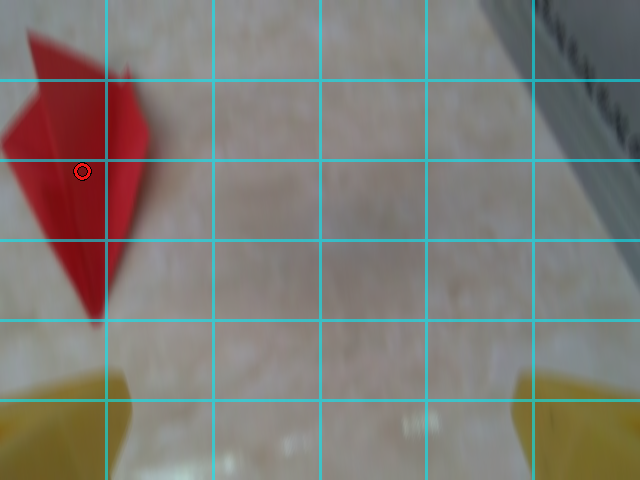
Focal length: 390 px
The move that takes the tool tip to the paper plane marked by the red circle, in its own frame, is 6.2 in to the left, 0.1 in up and 7.4 in forward.
